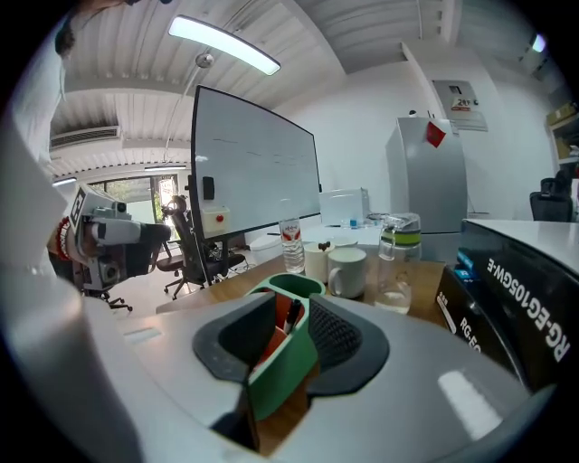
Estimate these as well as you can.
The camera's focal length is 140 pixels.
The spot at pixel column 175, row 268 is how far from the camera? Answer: 150.0 centimeters
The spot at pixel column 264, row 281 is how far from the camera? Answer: 19.8 centimeters
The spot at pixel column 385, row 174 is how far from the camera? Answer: 125.1 centimeters
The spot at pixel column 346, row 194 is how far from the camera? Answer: 84.0 centimeters
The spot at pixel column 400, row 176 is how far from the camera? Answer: 87.2 centimeters
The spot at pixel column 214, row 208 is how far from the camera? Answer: 61.6 centimeters
